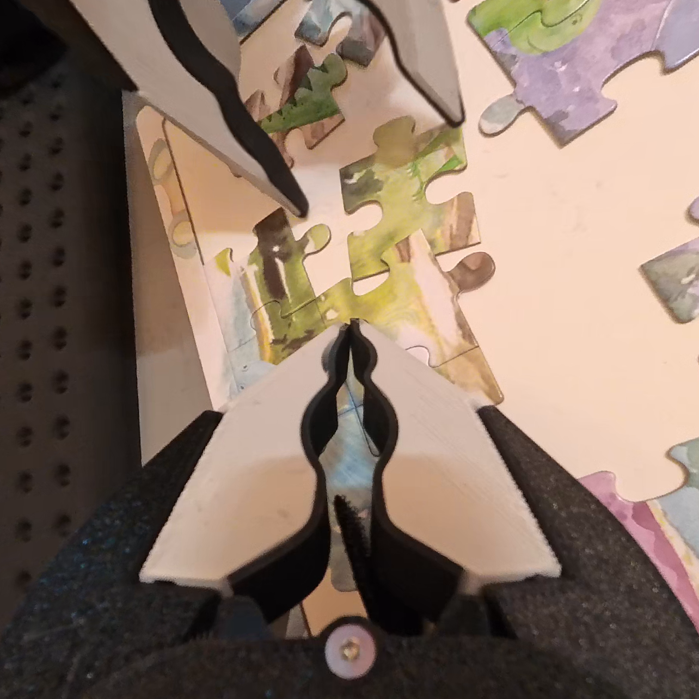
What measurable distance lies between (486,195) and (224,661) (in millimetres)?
141

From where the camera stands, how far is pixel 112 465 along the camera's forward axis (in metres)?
0.195

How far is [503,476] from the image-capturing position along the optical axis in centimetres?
7.8

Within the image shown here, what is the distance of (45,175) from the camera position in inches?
9.44

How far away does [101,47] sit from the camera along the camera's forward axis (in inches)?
5.17

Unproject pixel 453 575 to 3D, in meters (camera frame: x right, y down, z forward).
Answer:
(0.015, 0.034, 0.062)

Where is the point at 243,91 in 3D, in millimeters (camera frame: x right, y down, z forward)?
(-48, -117, 209)

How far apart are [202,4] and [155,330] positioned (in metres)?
0.129

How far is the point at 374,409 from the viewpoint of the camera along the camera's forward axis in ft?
0.341

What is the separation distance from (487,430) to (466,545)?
0.093 ft

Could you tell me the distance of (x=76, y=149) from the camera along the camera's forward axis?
0.236 m

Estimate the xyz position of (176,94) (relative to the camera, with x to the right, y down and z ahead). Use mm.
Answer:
(-52, -76, 138)

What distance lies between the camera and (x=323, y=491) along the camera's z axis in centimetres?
7.5

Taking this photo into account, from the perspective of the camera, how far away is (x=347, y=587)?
5.63 inches

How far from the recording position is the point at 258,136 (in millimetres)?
157

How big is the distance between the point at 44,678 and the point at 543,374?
0.124m
